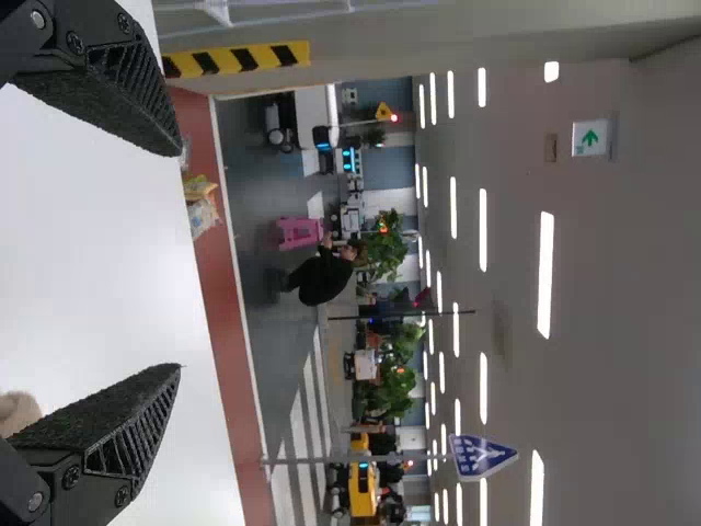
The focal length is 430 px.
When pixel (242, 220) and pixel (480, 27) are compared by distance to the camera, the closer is pixel (480, 27).
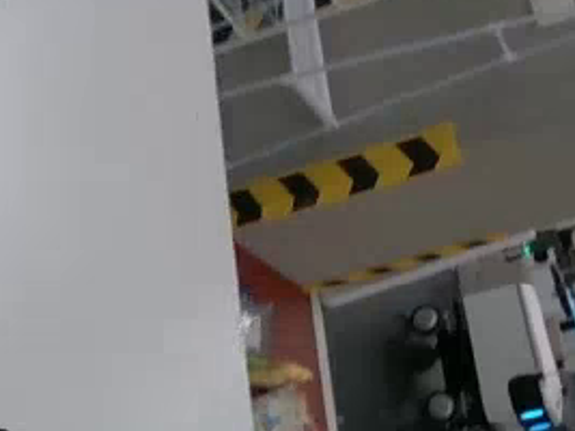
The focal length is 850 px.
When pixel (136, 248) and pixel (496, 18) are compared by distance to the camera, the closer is pixel (136, 248).
